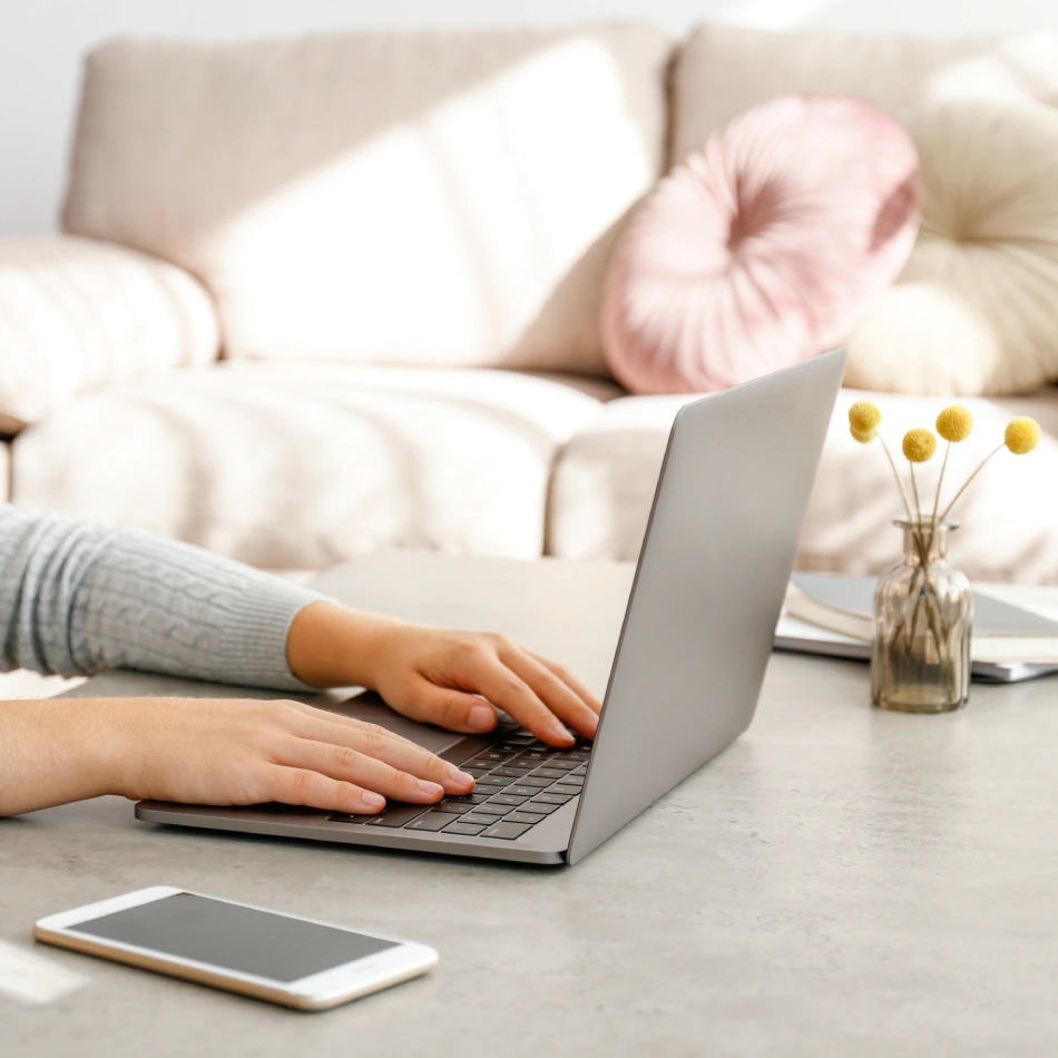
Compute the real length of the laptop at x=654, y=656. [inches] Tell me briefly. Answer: Around 12 in, longest side.
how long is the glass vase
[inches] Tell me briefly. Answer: About 4 in.
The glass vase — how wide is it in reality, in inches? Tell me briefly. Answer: Roughly 2 in.
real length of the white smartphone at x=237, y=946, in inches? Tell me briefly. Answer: around 6 in
